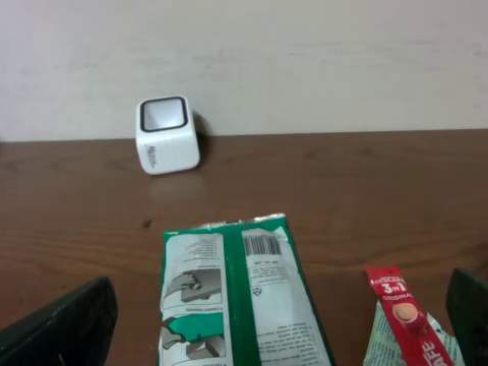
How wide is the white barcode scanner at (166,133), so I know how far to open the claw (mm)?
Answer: 85 millimeters
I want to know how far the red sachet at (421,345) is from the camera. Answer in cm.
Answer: 21.9 centimeters
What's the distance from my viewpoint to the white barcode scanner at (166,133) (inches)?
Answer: 19.2 inches
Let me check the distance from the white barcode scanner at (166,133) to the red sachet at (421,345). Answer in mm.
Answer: 413 millimeters
